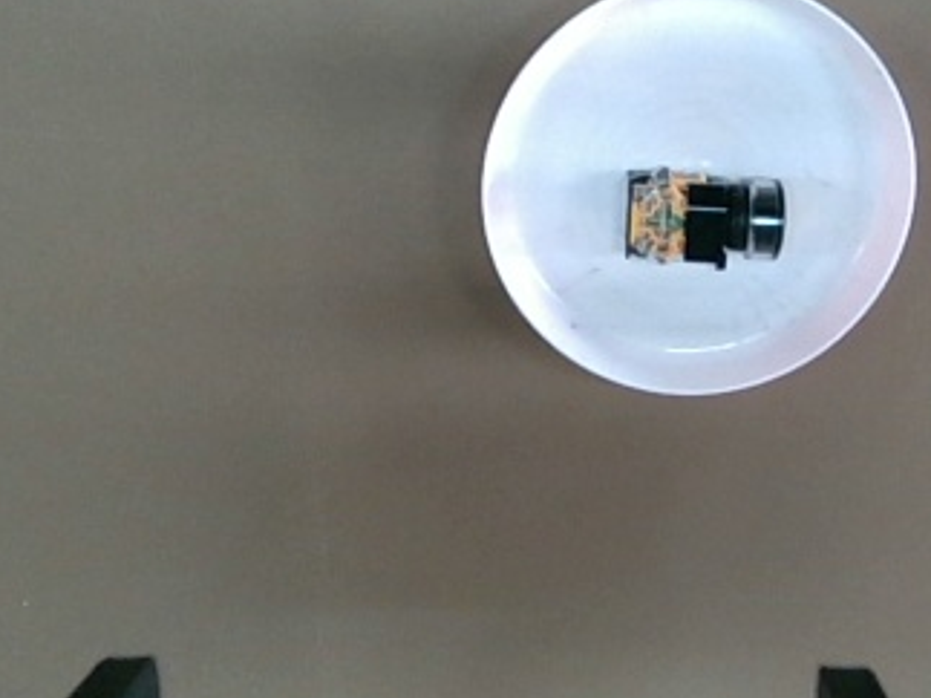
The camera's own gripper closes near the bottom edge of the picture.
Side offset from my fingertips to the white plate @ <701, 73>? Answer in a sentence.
The arm's lateral step to align the jaws with the white plate @ <701, 73> is 0.067 meters to the right.
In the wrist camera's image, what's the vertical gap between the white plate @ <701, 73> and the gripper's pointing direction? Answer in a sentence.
The up/down offset of the white plate @ <701, 73> from the tool axis, in the gripper's frame, is 0.113 meters up.
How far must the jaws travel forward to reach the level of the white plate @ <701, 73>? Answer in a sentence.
The approach depth from the fingertips to the white plate @ <701, 73> is about 0.315 meters.
